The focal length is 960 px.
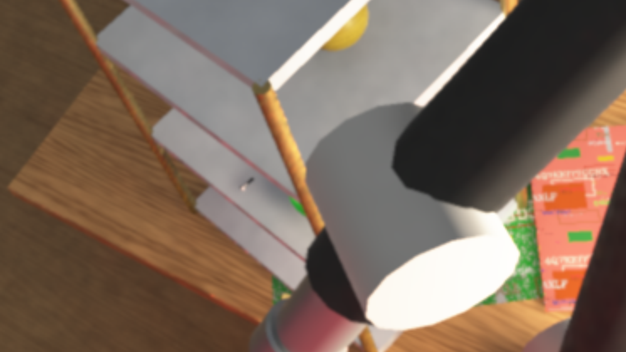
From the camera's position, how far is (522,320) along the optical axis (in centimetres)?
116.9

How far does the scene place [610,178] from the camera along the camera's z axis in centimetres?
123.0

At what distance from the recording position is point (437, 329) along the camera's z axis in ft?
3.880

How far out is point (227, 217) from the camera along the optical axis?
1.302 meters

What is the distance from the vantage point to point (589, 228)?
120.1 cm

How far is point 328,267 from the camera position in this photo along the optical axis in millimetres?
608

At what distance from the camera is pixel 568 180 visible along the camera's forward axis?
1.239 m

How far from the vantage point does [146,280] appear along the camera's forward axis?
6.779 ft

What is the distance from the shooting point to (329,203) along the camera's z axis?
1.922 ft
